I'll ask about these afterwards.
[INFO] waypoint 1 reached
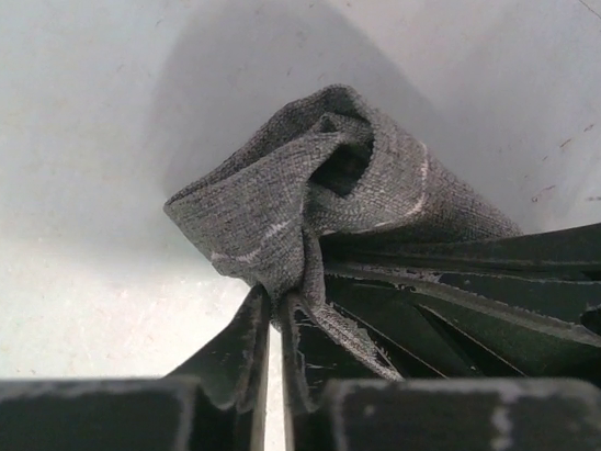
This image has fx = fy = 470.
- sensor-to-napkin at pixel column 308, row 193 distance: 12.2 cm
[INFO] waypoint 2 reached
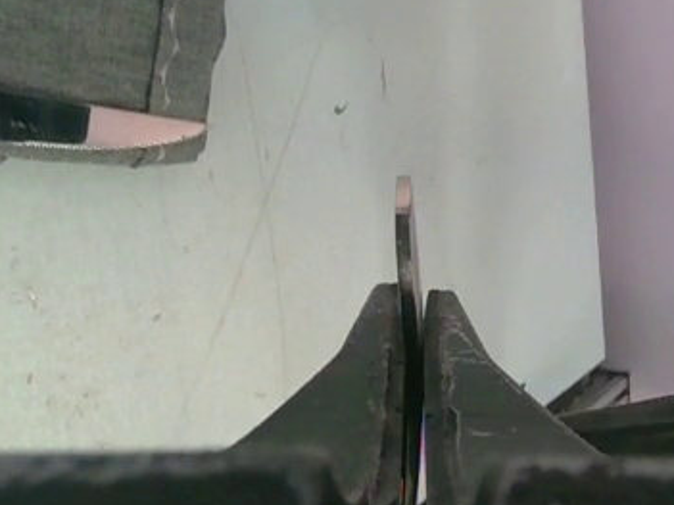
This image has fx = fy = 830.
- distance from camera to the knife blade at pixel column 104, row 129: 32.3 cm
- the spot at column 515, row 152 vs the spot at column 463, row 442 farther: the spot at column 515, row 152
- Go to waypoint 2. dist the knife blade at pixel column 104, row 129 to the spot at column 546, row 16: 46.2 cm
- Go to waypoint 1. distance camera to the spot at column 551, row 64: 17.1 cm
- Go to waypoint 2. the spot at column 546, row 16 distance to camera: 67.0 cm
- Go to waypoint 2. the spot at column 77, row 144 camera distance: 31.7 cm
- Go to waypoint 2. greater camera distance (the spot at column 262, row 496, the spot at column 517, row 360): the spot at column 517, row 360
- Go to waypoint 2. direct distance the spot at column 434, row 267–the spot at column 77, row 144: 28.1 cm
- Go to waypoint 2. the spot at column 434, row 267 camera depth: 54.1 cm
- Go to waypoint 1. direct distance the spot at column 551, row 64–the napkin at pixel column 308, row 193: 11.1 cm
